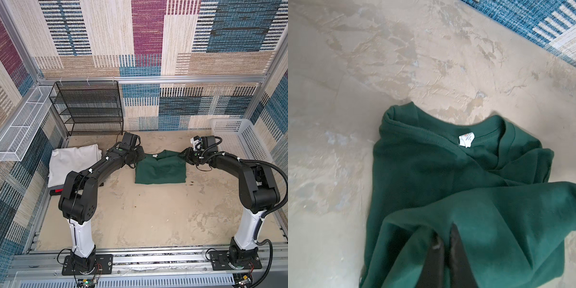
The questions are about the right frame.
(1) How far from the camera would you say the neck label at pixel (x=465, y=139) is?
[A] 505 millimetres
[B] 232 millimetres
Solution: B
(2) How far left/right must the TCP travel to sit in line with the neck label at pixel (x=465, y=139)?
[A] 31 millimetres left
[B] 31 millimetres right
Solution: B
